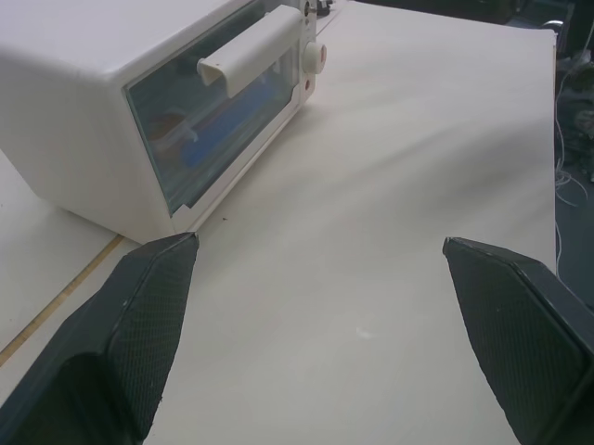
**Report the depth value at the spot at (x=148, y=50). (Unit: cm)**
Roughly 22 cm.

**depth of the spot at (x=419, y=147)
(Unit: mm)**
Roughly 448 mm.

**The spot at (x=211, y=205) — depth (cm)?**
Roughly 35 cm.

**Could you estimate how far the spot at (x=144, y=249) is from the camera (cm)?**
Roughly 8 cm.

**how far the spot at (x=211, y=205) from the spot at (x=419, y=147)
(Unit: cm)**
Roughly 26 cm.

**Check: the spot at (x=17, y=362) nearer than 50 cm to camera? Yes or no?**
Yes.

